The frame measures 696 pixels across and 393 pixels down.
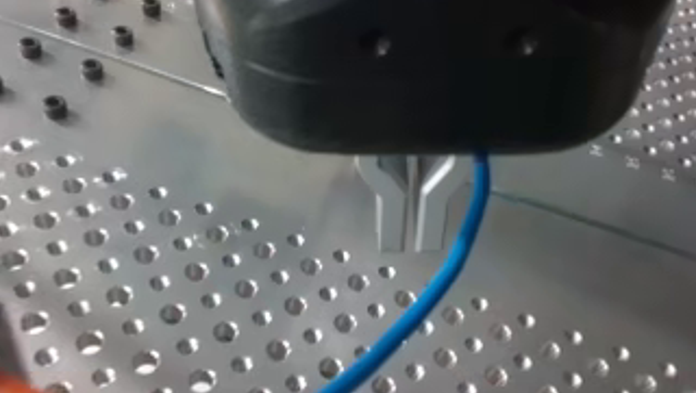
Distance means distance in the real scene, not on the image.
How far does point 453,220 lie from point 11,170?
0.185 meters

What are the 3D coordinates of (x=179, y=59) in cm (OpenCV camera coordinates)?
(-8.4, -6.8, 33.2)

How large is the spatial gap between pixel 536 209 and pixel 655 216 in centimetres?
6.5

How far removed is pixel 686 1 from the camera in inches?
19.47

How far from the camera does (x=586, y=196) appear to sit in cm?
32.7

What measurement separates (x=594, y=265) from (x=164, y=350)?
188mm

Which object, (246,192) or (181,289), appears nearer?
(181,289)

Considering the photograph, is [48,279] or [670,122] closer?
[48,279]

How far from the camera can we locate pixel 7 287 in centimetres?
23.3

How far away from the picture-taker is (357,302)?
257 mm

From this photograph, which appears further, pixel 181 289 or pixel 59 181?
pixel 59 181

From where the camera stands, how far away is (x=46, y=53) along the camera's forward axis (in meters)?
0.315

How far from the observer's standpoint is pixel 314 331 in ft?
0.808

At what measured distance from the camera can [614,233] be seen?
1.027ft

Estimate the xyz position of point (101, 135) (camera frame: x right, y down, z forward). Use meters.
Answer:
(-0.106, -0.026, 0.288)

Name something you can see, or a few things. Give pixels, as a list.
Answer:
- blue cable (431,296)

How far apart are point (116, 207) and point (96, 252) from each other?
0.083ft

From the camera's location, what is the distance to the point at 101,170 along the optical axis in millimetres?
275
